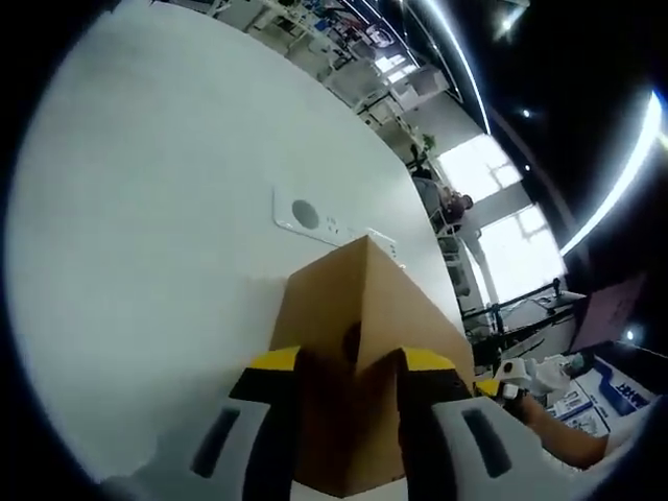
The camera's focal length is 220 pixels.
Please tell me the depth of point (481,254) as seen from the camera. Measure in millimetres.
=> Around 4414 millimeters.
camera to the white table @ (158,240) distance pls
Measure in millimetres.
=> Around 119 millimeters.
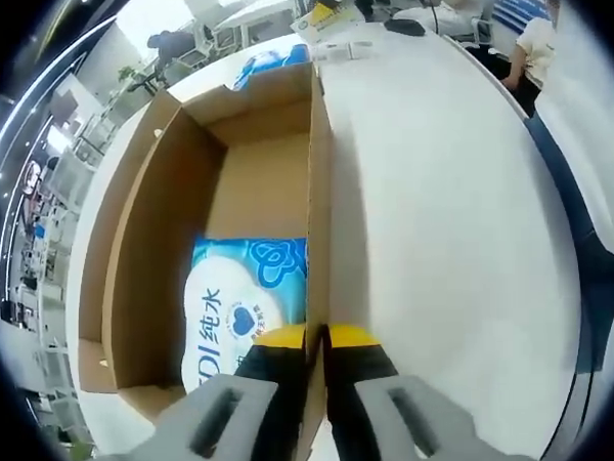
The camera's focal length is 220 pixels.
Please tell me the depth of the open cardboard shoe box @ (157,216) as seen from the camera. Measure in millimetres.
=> Around 165 millimeters.
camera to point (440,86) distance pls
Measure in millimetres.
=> Around 214 millimeters.
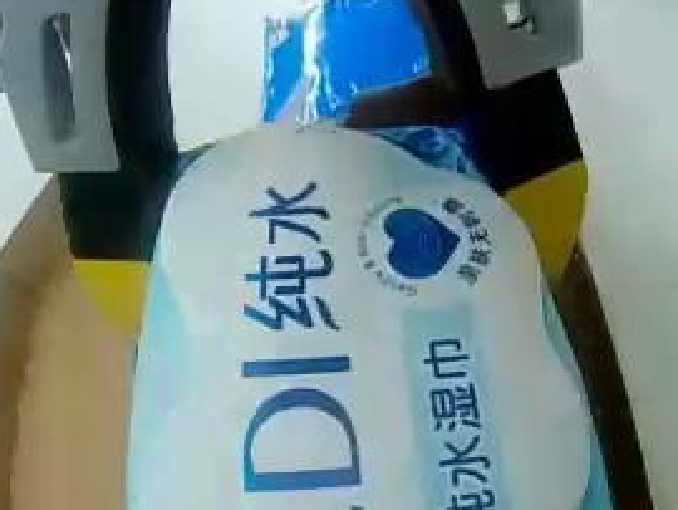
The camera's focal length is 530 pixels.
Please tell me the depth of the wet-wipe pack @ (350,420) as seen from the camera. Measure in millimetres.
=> Around 79 millimeters.
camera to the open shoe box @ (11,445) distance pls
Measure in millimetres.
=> Around 243 millimeters.
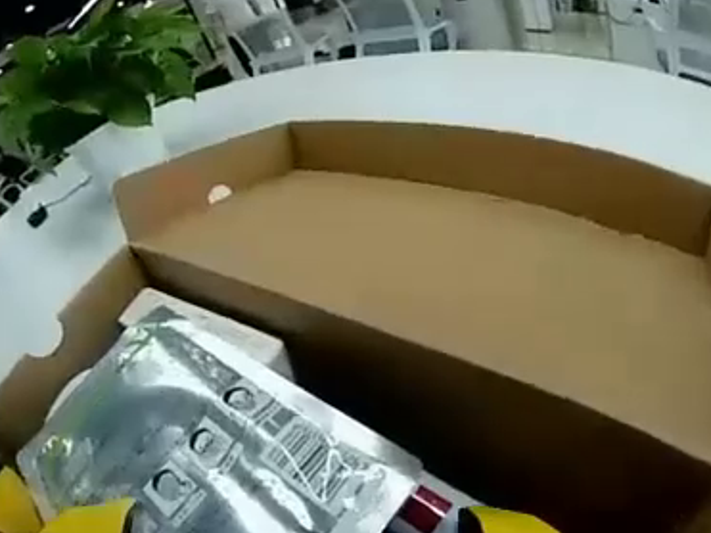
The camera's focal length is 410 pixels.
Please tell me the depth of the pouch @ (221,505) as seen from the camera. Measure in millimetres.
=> Around 109 millimeters.
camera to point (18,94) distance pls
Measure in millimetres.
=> Around 388 millimeters.
